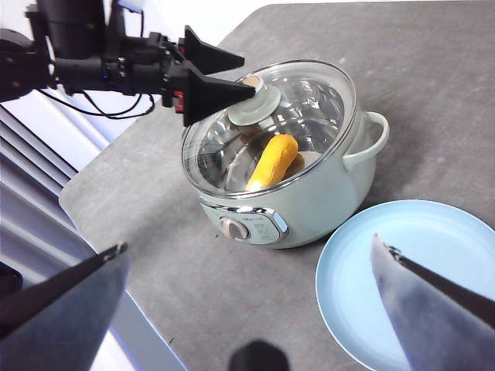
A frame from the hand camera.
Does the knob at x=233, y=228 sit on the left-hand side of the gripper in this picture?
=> Yes
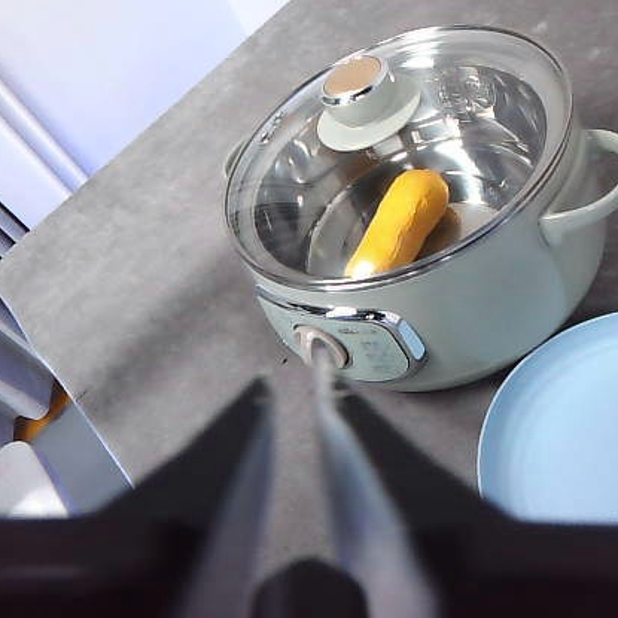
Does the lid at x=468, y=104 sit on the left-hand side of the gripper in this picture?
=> No
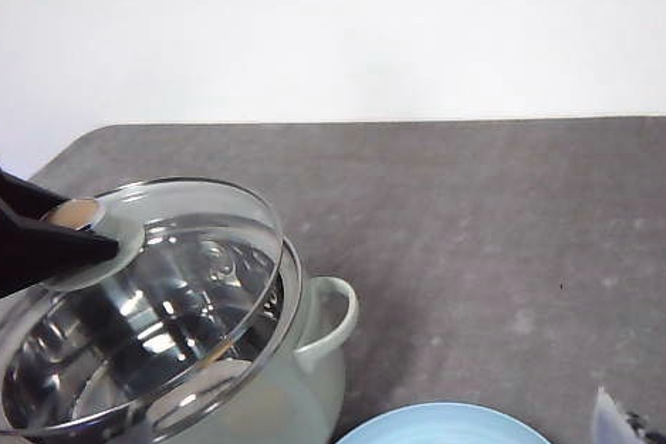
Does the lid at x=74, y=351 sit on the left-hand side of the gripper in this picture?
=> Yes
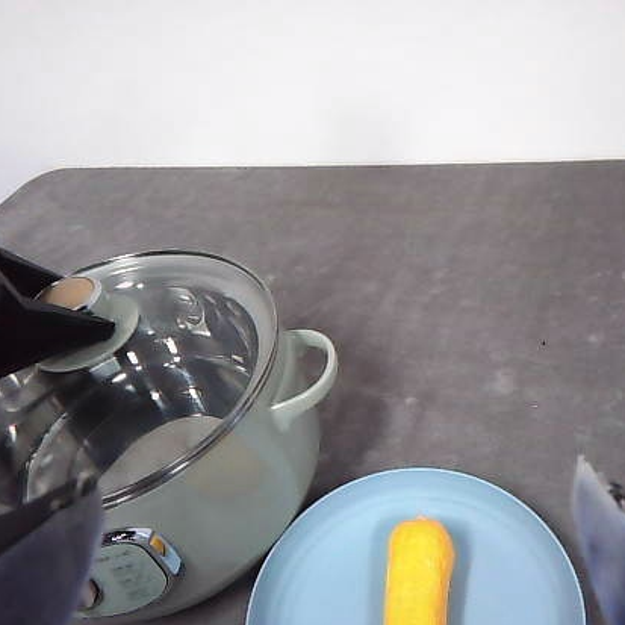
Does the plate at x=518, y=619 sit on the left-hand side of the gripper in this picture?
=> No
